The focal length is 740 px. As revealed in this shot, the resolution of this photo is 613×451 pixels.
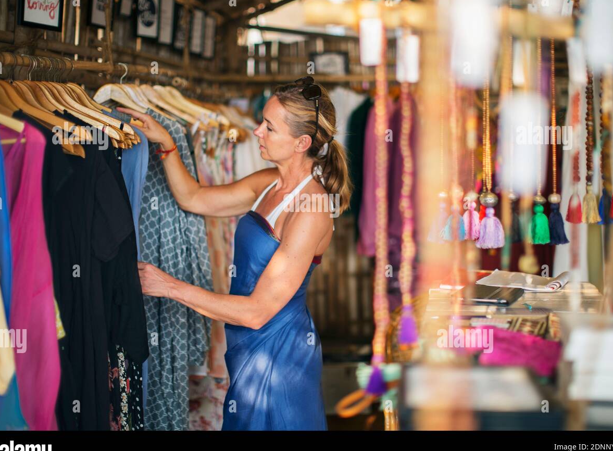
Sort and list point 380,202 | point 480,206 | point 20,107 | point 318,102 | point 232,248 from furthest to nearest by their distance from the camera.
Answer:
point 380,202, point 232,248, point 480,206, point 318,102, point 20,107

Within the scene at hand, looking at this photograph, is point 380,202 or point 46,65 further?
point 380,202

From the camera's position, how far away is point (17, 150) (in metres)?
1.91

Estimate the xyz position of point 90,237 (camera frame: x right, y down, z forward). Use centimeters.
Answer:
(-61, 3, 208)

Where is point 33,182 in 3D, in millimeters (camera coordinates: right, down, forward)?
(-709, -111, 1921)

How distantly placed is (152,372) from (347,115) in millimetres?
2422

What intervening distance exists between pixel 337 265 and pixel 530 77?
2.29 metres

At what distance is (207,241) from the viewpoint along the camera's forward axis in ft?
9.82

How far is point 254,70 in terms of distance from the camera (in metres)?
4.97

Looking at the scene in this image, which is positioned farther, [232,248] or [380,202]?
[380,202]

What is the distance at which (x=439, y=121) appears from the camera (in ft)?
10.6

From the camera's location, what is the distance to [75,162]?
2.08 metres

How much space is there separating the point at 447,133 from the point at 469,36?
0.47m

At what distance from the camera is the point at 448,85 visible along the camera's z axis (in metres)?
3.20

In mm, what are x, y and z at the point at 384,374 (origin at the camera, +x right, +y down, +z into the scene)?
(312, 598, 2970)

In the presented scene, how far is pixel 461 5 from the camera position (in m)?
2.85

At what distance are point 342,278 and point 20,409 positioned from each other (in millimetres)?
3544

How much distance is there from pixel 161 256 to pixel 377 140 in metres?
2.10

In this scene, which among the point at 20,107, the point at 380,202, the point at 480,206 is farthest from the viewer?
the point at 380,202

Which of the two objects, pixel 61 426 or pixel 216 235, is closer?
pixel 61 426

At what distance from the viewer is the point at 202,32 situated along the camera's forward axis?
4262 millimetres

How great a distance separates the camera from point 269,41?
4.97 m

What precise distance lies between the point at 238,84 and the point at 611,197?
2534 millimetres
